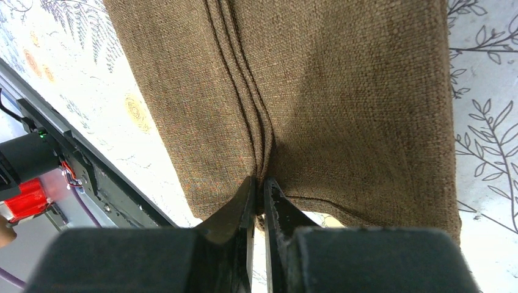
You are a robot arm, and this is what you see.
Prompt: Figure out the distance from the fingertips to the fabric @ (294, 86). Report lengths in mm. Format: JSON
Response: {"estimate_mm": 62}

